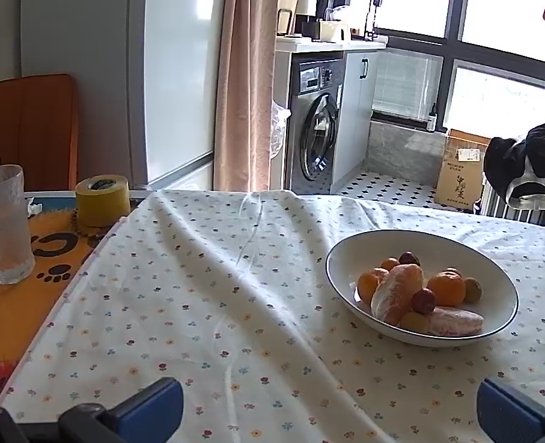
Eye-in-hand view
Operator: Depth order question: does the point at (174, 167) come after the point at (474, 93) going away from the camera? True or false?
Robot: false
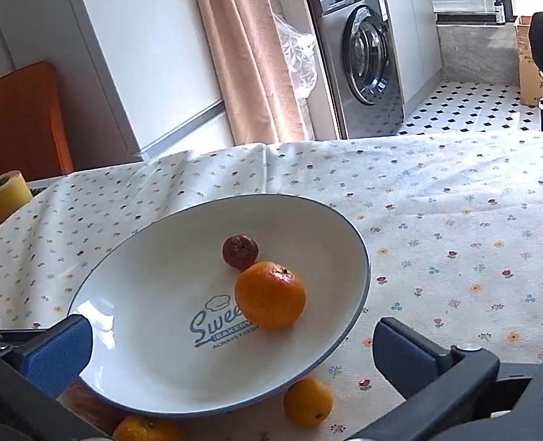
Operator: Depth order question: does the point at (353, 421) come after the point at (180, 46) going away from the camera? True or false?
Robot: false
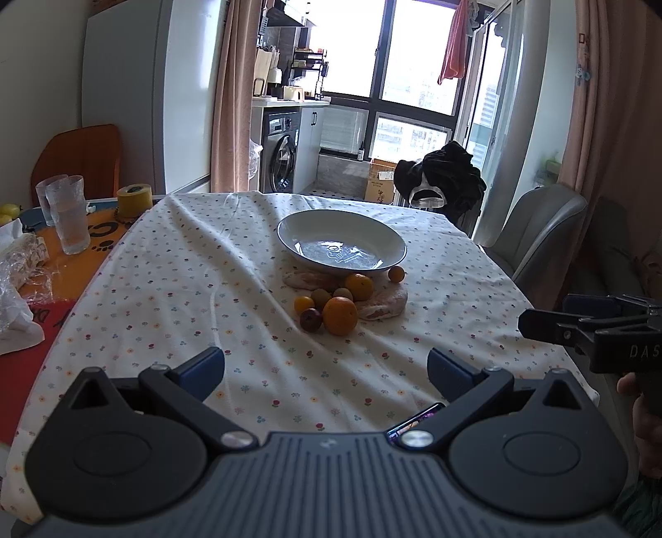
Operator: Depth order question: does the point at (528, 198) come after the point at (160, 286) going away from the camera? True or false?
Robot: true
